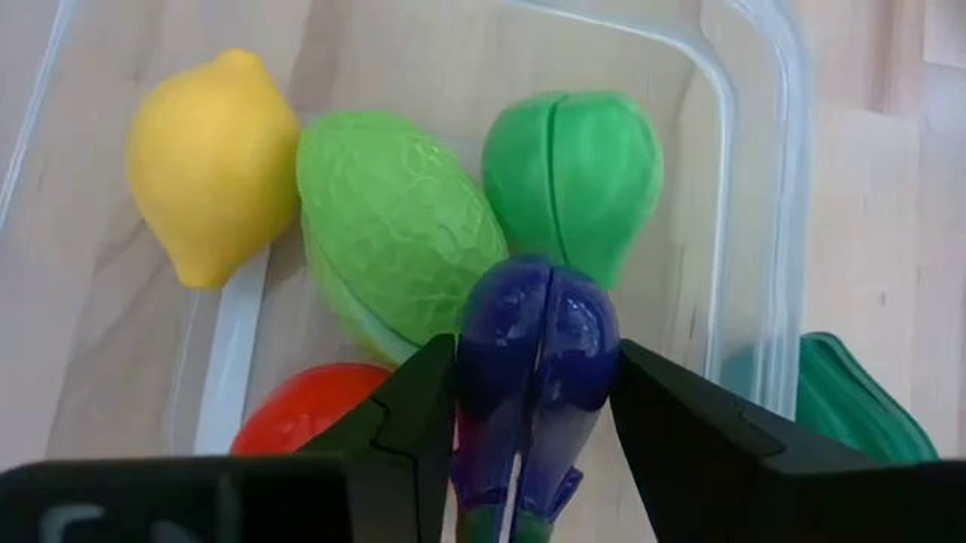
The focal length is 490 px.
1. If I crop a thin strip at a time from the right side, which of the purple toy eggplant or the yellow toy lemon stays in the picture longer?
The yellow toy lemon
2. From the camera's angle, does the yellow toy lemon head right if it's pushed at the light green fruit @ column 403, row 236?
Yes
